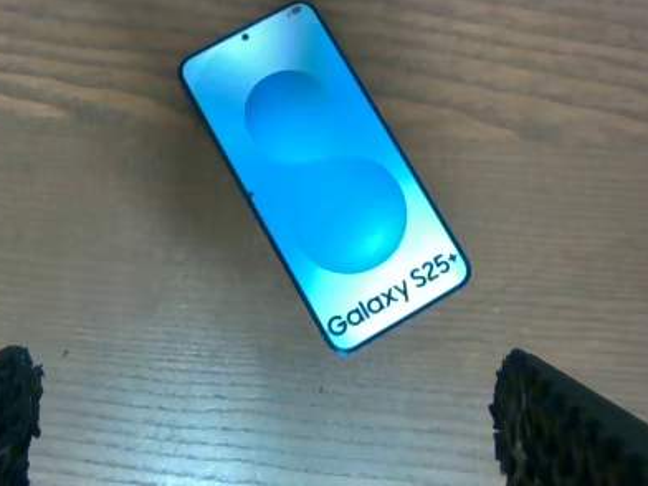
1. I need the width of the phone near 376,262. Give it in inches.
approximately 2.9 in
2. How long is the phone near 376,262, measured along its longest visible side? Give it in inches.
approximately 6.2 in
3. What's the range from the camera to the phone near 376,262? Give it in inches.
approximately 9.8 in
